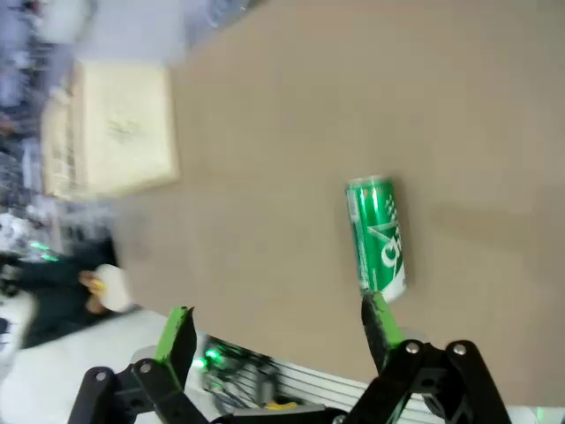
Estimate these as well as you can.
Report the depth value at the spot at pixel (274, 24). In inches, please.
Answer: 15.9 inches
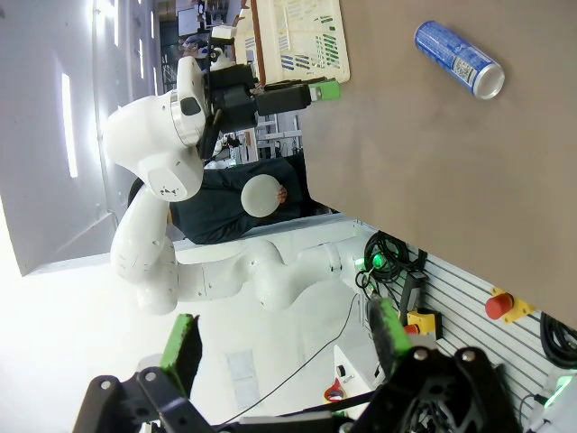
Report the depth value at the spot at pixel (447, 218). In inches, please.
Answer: 18.7 inches
